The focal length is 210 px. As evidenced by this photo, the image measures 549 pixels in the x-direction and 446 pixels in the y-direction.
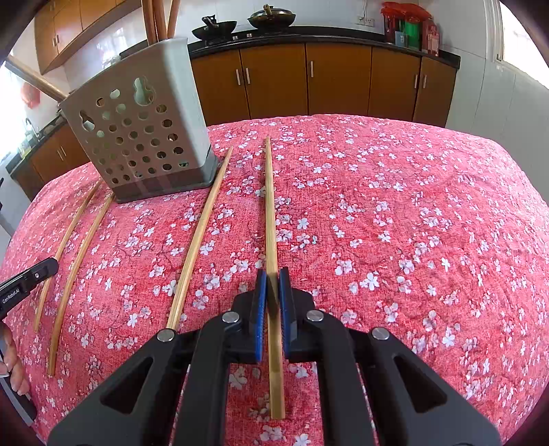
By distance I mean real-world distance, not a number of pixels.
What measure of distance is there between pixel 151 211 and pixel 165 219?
2.4cm

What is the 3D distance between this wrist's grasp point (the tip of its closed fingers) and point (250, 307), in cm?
4.8

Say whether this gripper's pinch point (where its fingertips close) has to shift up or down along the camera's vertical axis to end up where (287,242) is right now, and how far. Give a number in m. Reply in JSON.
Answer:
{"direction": "up", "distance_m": 0.023}

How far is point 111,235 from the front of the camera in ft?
0.540

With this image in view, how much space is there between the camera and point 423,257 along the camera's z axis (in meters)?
0.123

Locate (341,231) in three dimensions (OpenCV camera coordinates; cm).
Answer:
(4.9, 0.6, 14.7)

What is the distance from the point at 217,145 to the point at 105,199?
16.6cm

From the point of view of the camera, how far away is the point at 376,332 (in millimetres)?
62

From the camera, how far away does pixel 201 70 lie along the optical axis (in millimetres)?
970

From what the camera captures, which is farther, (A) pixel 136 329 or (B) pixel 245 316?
(A) pixel 136 329

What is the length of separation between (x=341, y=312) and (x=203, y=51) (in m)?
1.367

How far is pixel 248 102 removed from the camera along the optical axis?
1.160 m

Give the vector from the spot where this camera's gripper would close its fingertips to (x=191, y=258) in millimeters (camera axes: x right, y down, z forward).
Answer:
(-59, -12, 9)

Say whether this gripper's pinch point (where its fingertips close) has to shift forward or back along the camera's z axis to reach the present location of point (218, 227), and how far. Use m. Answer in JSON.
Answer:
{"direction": "forward", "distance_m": 0.031}

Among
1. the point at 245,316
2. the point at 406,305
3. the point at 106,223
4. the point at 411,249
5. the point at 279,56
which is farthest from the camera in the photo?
the point at 279,56

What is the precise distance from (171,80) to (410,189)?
22.4 cm

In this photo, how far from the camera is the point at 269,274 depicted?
0.125 meters

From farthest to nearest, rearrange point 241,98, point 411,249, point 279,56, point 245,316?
point 241,98 → point 279,56 → point 411,249 → point 245,316

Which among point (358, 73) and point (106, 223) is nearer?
point (106, 223)

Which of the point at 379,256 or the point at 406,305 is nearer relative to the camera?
the point at 406,305

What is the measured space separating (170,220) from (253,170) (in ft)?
0.304

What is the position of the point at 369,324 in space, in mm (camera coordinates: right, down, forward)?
(54, 58, 102)

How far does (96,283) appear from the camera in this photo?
0.129 meters

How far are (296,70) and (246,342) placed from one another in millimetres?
1330

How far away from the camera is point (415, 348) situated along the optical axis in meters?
0.085

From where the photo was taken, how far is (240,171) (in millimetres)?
206

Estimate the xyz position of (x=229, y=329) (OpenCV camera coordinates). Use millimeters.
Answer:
(-16, 38, 68)
